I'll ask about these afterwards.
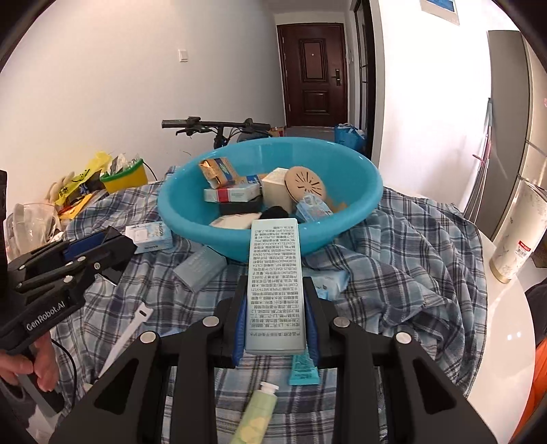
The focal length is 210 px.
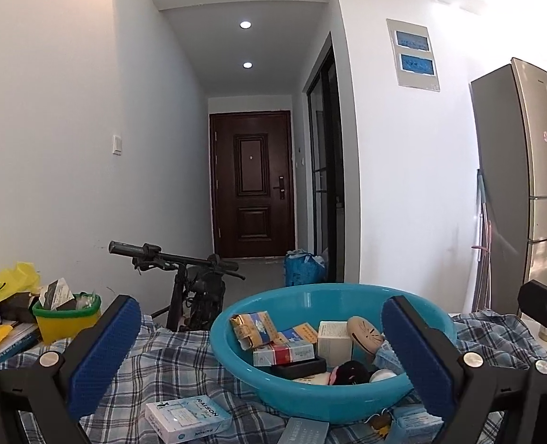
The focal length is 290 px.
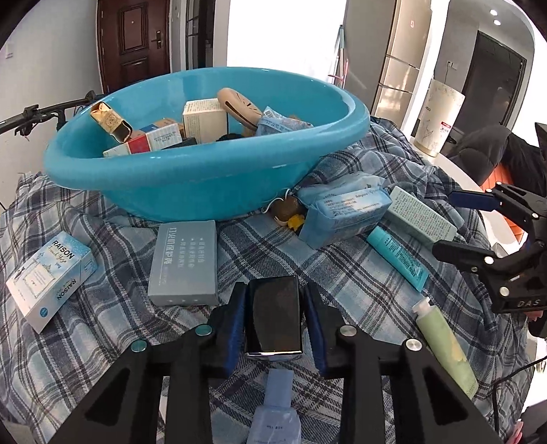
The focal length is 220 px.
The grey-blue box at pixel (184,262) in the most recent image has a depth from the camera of 0.5 feet.
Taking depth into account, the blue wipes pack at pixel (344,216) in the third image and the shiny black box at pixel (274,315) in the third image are 0.3 feet apart.
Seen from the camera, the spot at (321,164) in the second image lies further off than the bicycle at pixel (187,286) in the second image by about 6.7 feet.
